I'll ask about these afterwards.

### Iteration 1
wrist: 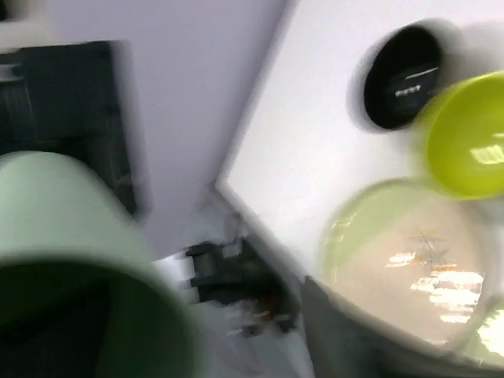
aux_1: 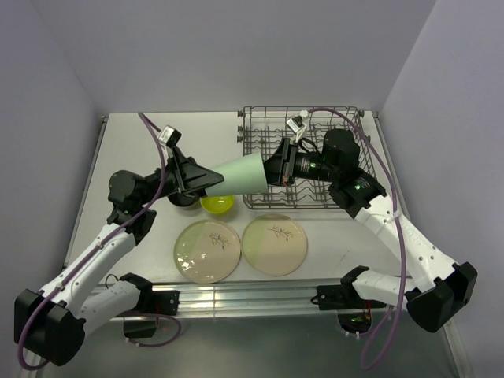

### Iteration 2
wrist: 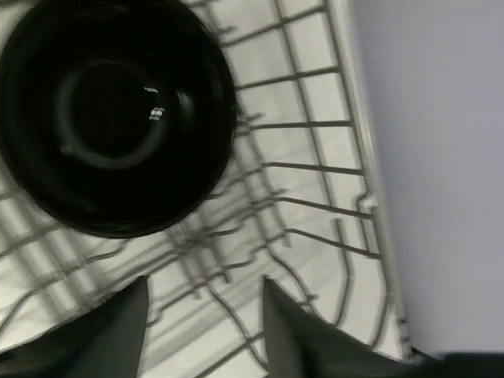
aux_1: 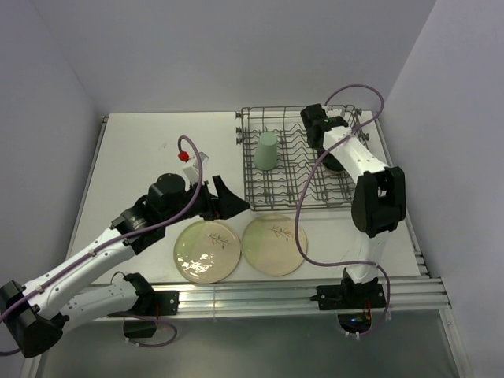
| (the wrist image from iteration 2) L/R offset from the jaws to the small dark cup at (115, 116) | 52 millimetres to the left. |

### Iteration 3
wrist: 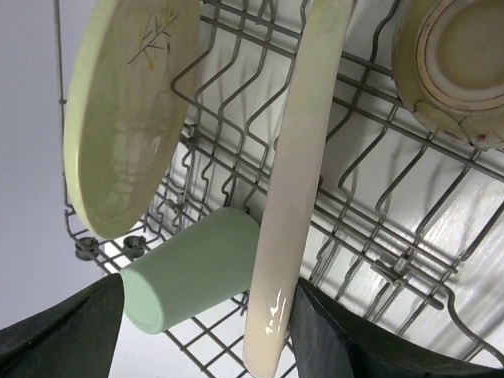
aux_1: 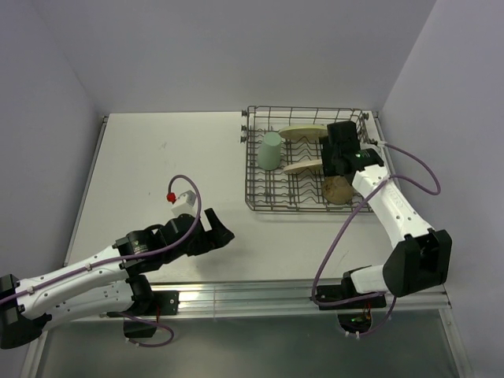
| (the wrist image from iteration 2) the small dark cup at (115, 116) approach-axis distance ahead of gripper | 108 millimetres. |
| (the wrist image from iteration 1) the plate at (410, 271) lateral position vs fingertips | 217 millimetres to the right. |
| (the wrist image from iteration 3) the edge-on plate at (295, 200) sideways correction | 30 millimetres to the right. |
